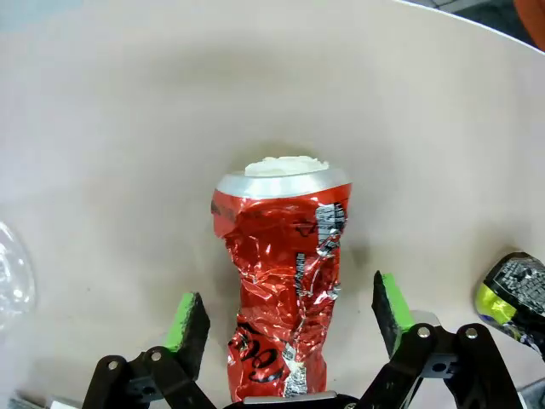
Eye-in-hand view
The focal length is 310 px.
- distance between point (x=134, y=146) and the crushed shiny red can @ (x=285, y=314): 10.4 cm
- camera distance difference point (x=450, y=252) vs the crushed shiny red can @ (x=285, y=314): 4.3 cm
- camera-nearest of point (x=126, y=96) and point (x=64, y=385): point (x=126, y=96)
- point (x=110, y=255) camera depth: 15.1 cm
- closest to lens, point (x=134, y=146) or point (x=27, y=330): point (x=134, y=146)
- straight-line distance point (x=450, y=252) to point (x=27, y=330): 29.2 cm
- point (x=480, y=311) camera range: 16.2 cm
